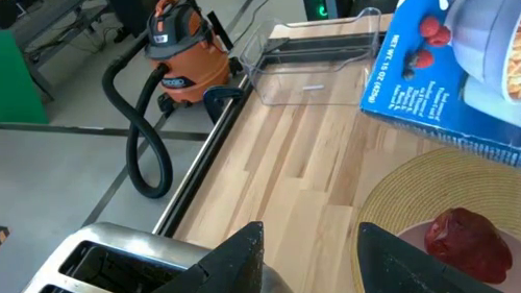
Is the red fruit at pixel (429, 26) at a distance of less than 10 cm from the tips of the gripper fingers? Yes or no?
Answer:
No
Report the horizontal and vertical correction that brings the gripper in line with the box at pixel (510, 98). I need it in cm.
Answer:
right: 18.0 / up: 2.2
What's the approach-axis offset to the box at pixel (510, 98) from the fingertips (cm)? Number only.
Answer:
19.4
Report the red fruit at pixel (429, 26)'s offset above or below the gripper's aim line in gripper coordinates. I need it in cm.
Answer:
up: 8.3
